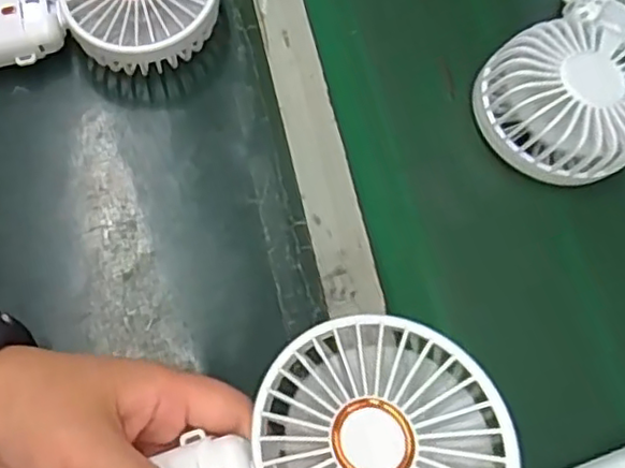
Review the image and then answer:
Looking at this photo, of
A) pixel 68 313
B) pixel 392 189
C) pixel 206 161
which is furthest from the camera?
pixel 392 189

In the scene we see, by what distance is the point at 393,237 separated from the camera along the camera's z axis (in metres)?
0.397

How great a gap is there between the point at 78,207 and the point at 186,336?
89mm

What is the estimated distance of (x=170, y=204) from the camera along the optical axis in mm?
357

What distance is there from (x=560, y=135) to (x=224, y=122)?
173mm

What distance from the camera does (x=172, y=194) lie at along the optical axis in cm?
35.8

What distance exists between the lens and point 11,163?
342 mm

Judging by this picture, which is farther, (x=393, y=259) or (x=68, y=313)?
(x=393, y=259)

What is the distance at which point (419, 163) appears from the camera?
410mm

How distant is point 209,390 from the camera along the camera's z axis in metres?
0.285

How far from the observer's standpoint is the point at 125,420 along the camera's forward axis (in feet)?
0.880

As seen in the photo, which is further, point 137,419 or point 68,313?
point 68,313

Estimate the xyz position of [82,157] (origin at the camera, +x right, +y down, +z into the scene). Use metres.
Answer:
(-0.128, -0.042, 0.349)

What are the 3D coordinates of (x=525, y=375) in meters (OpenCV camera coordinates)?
(0.103, 0.069, 0.384)

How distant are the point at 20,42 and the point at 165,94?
8.8 cm

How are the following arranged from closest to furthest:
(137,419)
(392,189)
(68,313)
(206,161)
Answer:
(137,419) < (68,313) < (206,161) < (392,189)

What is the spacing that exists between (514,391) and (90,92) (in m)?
0.275

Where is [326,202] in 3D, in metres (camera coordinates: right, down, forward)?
(0.006, -0.019, 0.377)

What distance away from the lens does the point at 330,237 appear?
0.372 m

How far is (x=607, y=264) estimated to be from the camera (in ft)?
1.347

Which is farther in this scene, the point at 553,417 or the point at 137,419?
the point at 553,417

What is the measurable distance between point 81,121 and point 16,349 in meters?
0.140

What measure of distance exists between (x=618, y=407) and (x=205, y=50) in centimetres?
28.0
